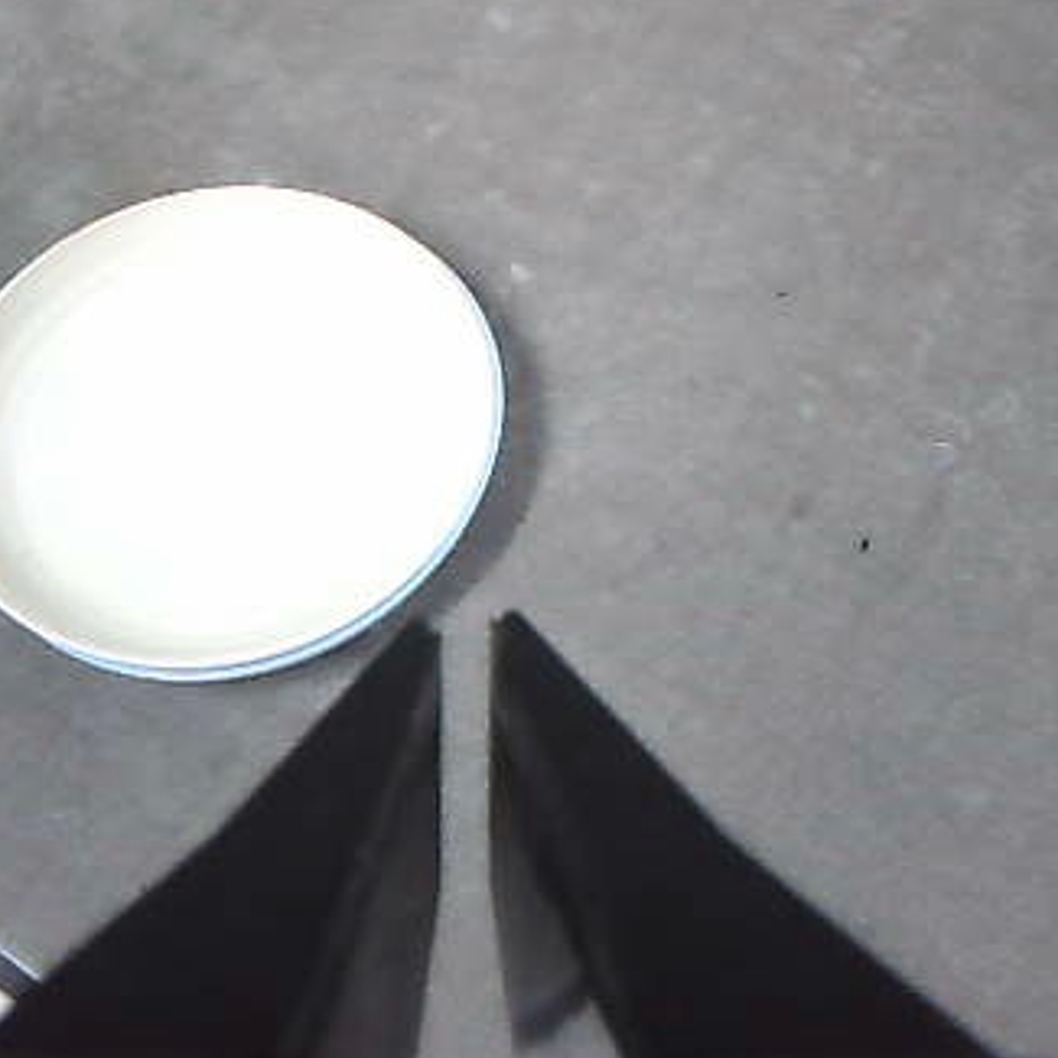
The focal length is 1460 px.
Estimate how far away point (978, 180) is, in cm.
57.7
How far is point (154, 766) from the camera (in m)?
0.49
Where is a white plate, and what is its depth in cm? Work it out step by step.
Pixel: (219, 418)
Opposite edges: (22, 623), (409, 236)
Apparent size = √((409 − 22)² + (623 − 236)²) = 547 px
Actual size ≈ 19.5 cm
Depth = focal length × actual size ÷ apparent size = 1460 × 19.5 ÷ 547 = 52.0 cm
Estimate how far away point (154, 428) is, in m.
0.55
